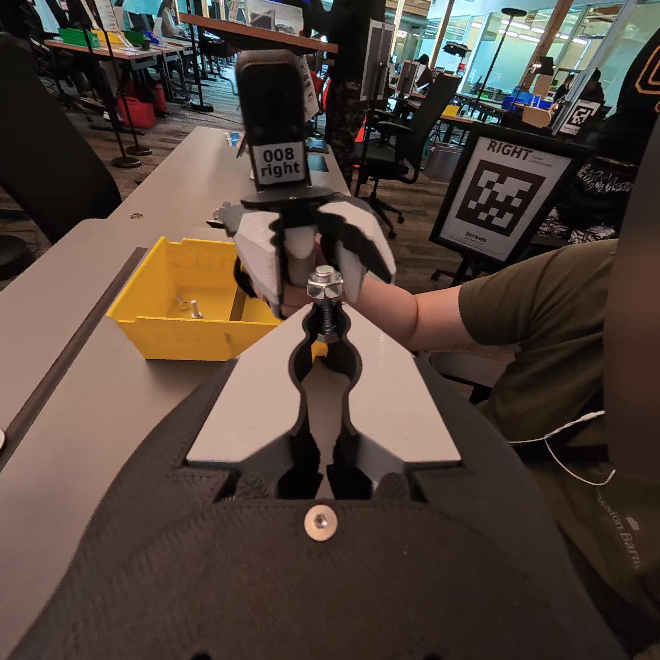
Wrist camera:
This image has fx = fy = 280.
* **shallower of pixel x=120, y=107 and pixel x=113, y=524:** Pixel x=113, y=524
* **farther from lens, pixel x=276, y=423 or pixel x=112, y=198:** Pixel x=112, y=198
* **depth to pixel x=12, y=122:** 68.9 centimeters
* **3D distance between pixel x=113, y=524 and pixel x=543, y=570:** 7.9 centimeters
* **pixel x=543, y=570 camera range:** 4.7 centimeters
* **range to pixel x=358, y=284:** 18.3 centimeters
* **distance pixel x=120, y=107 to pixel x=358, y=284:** 483.6 centimeters
